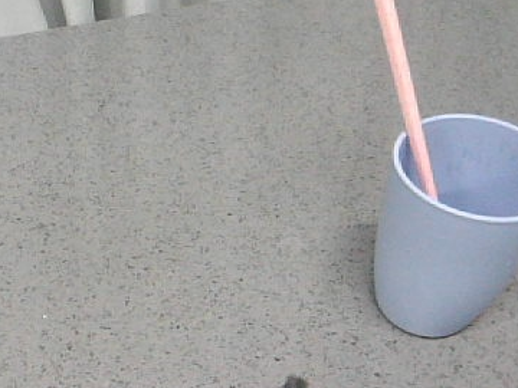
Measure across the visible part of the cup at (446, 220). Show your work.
Physical size ~ 11.7 cm
Edges: (385, 314), (510, 123)
Size in the image = sqrt((510 - 385)**2 + (314 - 123)**2) = 228 px
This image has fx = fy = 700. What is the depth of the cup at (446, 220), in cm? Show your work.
Depth = focal length * physical size / size in the image = 700 * 11.7 / 228 = 35.9 cm
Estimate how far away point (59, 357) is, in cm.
39.6
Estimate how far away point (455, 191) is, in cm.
38.8
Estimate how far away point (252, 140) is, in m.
0.521
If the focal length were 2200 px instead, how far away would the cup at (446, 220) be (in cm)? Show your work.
Depth = focal length * physical size / size in the image = 2200 * 11.7 / 228 = 112.9 cm
